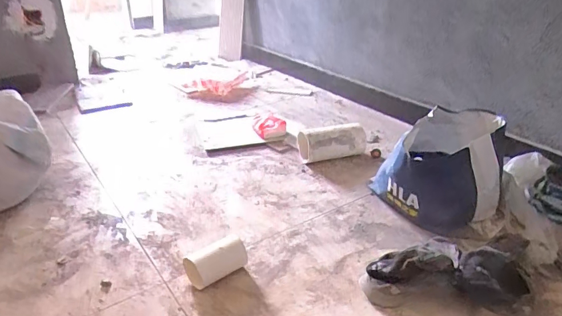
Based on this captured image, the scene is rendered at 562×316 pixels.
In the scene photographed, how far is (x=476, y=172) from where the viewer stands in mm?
979

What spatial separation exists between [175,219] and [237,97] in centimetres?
71.0

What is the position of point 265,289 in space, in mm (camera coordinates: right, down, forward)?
(-33, 278, 912)

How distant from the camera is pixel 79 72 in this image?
1835mm

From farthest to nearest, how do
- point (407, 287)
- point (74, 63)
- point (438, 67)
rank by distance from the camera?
point (74, 63), point (438, 67), point (407, 287)

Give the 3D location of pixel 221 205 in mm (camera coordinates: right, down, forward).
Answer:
(-162, 129, 1170)

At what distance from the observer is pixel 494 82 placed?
126.5 centimetres

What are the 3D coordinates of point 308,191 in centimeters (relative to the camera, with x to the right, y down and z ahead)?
(7.7, 9.4, 119.2)

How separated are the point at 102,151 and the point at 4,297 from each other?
699 mm

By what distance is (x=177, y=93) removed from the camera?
1.70m

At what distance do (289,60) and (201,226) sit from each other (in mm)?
675

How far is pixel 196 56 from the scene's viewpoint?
1935 mm

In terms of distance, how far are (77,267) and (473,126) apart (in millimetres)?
1020

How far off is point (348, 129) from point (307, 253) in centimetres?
42.3

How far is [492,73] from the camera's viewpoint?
4.178 ft

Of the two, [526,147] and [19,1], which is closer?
[526,147]

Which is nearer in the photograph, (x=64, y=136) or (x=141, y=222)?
(x=141, y=222)

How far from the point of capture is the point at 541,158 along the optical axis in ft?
3.67

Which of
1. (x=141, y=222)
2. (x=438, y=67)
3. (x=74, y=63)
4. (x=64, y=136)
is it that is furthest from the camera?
(x=74, y=63)

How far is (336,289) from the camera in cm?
90.3

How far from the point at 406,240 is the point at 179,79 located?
1.11 m

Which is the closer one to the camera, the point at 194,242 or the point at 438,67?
the point at 194,242

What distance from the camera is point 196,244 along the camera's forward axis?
1.02 m
